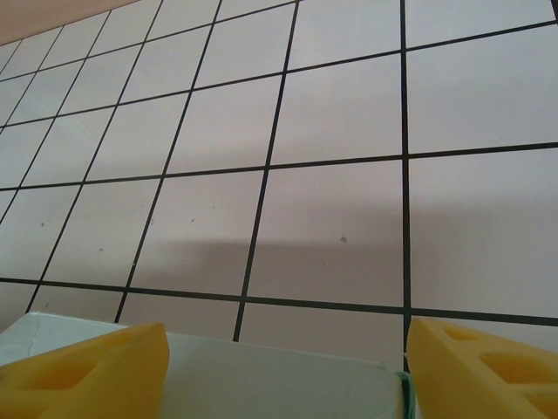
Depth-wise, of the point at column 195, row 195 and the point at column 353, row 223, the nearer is the point at column 353, row 223.
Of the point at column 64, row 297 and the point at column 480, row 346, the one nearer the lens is the point at column 480, row 346.
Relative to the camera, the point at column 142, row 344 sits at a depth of 7.9cm.
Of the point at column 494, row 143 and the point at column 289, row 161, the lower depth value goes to the point at column 494, row 143.
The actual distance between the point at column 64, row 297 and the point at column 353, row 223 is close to 24.0cm.
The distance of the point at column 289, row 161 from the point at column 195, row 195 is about 8.1cm.
